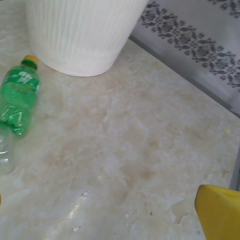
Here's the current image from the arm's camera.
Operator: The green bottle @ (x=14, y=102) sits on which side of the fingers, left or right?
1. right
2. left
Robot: 2.
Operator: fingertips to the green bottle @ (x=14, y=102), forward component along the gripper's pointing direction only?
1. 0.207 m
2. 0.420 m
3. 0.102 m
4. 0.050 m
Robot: 1.
